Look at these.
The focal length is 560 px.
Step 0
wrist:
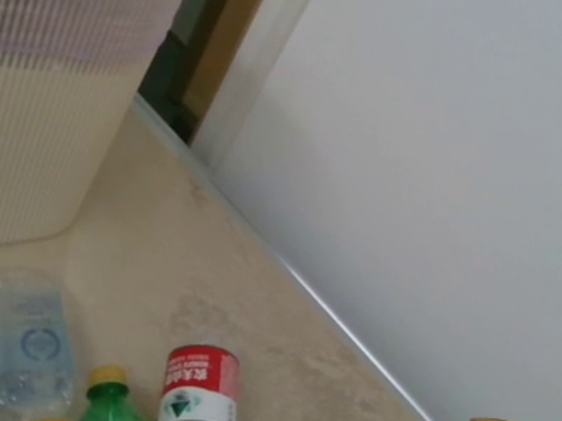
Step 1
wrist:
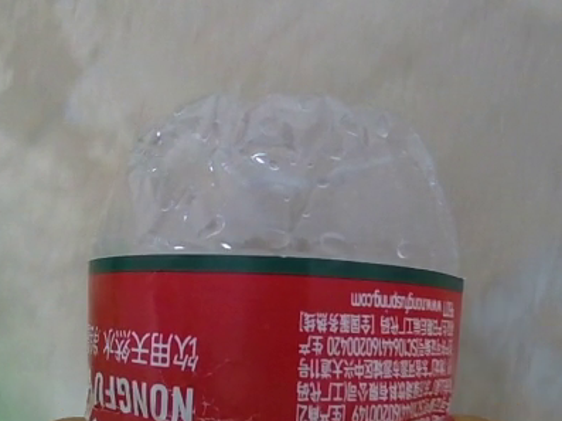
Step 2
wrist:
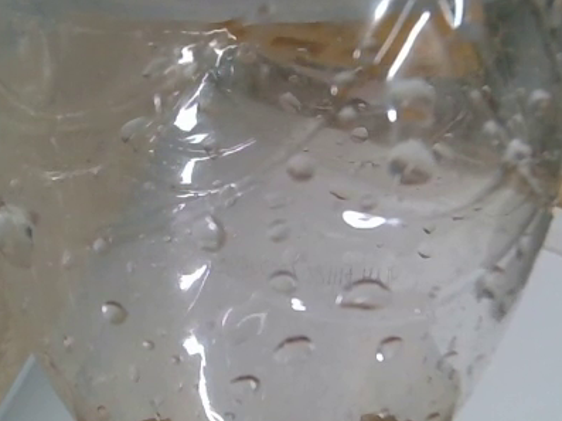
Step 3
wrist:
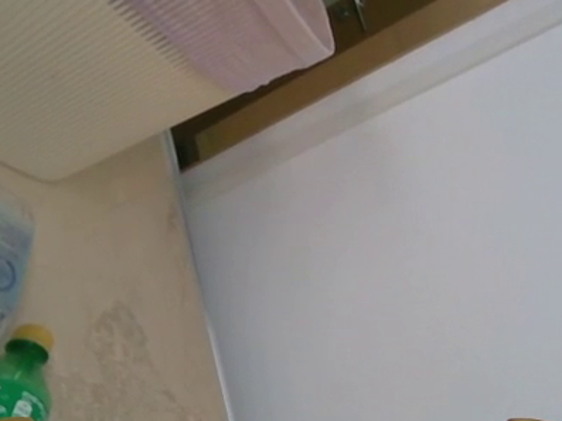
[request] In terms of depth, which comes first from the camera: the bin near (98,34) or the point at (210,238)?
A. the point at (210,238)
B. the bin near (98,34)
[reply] B
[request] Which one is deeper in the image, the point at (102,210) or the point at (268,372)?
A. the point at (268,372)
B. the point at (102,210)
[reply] A
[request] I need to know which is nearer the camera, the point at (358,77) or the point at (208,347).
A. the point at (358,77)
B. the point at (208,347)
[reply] B
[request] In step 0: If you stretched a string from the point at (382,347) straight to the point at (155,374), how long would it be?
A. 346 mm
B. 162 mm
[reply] A
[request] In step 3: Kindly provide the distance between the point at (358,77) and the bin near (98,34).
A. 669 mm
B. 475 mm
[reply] B
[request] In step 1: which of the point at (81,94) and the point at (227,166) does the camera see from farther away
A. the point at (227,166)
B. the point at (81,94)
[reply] B
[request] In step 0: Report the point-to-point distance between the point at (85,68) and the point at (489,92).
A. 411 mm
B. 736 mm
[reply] A
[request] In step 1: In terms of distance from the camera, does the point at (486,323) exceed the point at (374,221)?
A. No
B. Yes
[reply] B
